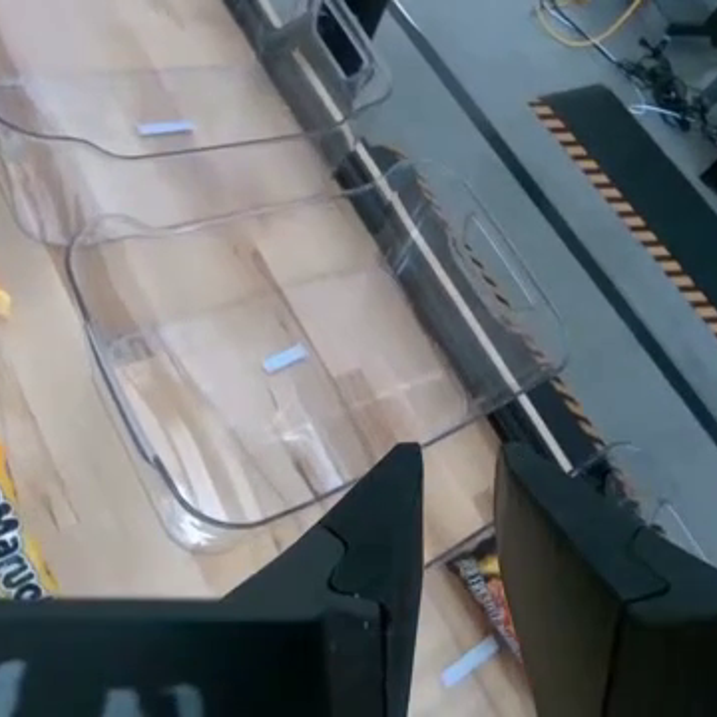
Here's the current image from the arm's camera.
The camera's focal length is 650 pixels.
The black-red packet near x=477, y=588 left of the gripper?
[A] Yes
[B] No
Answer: [B] No
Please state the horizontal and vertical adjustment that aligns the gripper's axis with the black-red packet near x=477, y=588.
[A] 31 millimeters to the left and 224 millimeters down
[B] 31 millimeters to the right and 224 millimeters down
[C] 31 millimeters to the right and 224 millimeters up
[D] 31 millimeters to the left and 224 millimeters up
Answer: [B] 31 millimeters to the right and 224 millimeters down
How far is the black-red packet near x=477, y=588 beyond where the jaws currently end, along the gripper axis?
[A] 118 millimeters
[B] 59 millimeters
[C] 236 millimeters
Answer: [C] 236 millimeters
